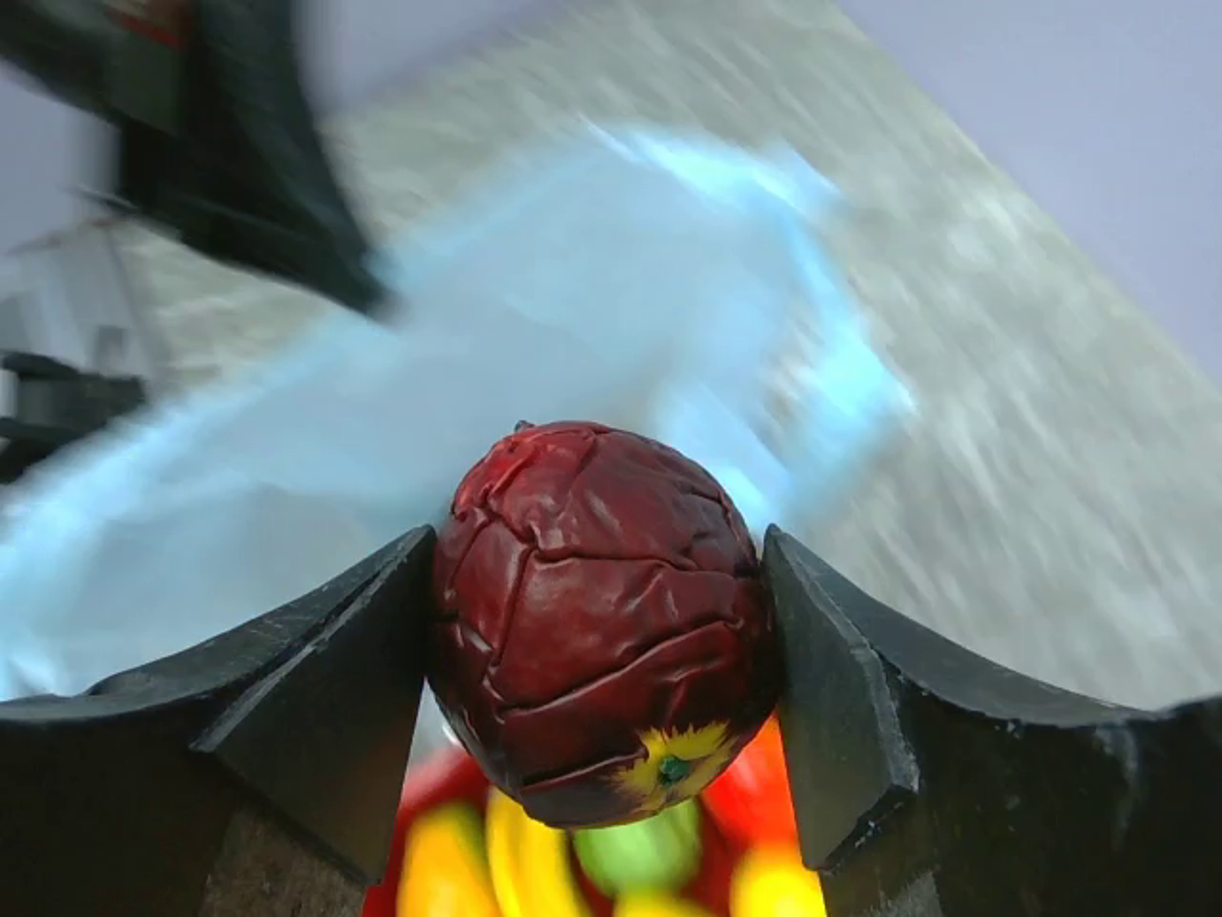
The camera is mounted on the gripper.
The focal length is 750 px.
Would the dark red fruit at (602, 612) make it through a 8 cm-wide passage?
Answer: Yes.
